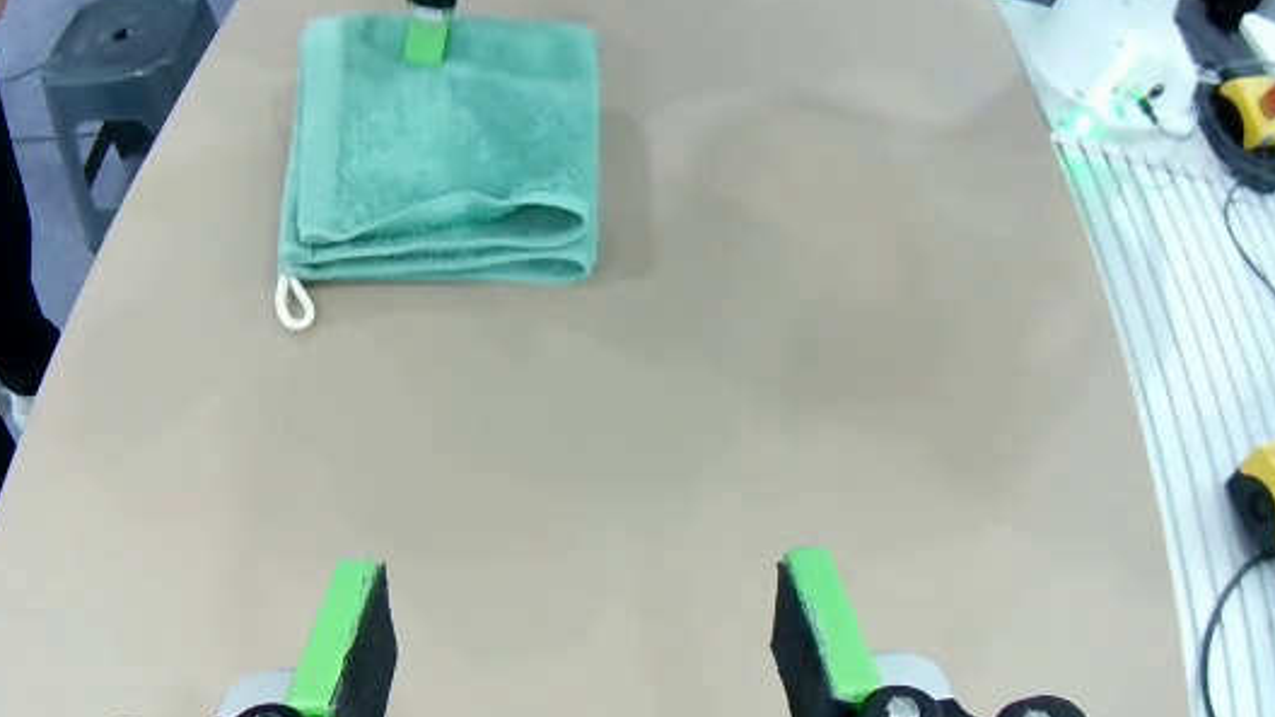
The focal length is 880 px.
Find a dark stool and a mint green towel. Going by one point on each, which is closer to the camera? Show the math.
Dark stool: at (121, 61), depth ~ 123.4 cm
Mint green towel: at (450, 170), depth ~ 45.4 cm
Compare the depths: 45.4 < 123.4
Closer: mint green towel
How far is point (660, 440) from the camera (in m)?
0.407
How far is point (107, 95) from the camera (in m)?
1.233
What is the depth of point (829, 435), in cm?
41.5
